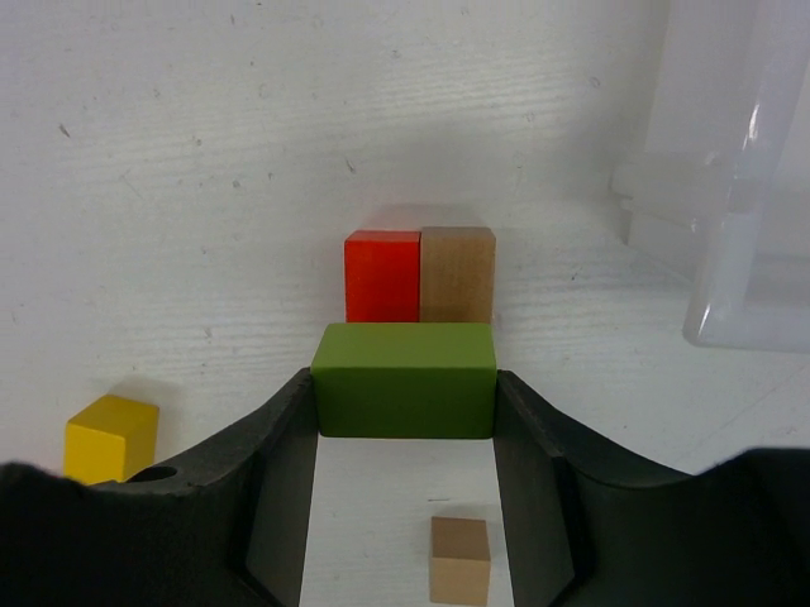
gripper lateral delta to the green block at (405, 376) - left by 0.1 cm
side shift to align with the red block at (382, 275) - left by 1.0 cm
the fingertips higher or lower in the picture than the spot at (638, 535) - higher
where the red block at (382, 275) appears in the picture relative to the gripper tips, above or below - above
